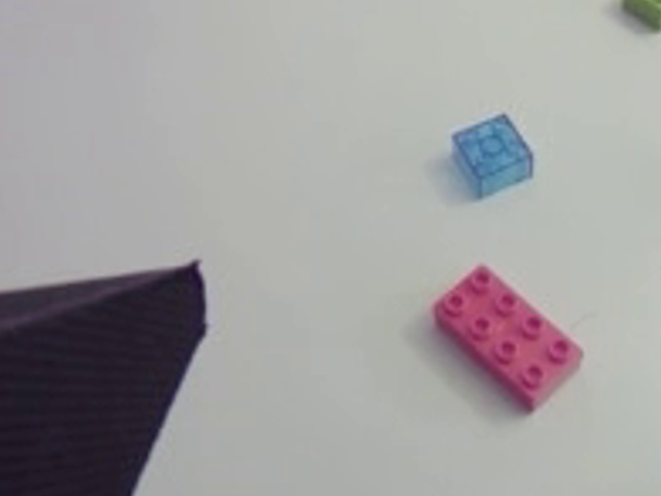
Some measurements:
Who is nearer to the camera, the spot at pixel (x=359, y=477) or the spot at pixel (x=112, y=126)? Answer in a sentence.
Comparing the spot at pixel (x=359, y=477) with the spot at pixel (x=112, y=126), the nearer to the camera is the spot at pixel (x=359, y=477).
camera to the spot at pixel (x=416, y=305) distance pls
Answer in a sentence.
The spot at pixel (x=416, y=305) is at a depth of 36.3 cm.
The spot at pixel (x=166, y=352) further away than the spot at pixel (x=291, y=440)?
No.
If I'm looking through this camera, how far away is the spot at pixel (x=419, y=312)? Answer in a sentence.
Relative to the camera, the spot at pixel (x=419, y=312) sits at a depth of 36.0 cm.
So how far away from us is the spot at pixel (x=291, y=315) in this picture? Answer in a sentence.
In camera coordinates, the spot at pixel (x=291, y=315) has a depth of 37.2 cm.
